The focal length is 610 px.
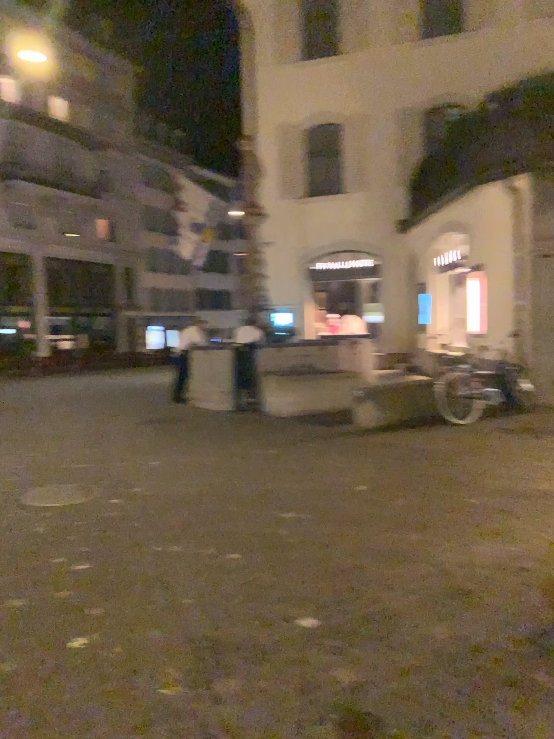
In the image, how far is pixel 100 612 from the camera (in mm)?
3346

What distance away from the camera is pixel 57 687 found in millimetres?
2674

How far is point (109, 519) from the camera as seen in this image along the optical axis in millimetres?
4883

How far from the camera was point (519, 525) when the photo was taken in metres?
4.11

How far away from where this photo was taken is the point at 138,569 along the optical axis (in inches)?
154

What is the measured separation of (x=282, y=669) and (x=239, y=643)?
31cm

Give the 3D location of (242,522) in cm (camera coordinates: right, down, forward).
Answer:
(-25, 122, 463)

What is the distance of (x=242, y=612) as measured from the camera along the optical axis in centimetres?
327

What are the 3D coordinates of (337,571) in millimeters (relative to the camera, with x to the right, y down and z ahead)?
(370, 1257, 3670)

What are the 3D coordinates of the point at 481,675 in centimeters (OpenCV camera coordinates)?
(87, 132, 258)

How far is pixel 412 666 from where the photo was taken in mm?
2684

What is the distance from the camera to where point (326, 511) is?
4.70 m

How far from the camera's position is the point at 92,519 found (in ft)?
16.1

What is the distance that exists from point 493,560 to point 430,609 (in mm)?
716

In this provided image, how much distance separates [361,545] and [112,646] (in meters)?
1.71
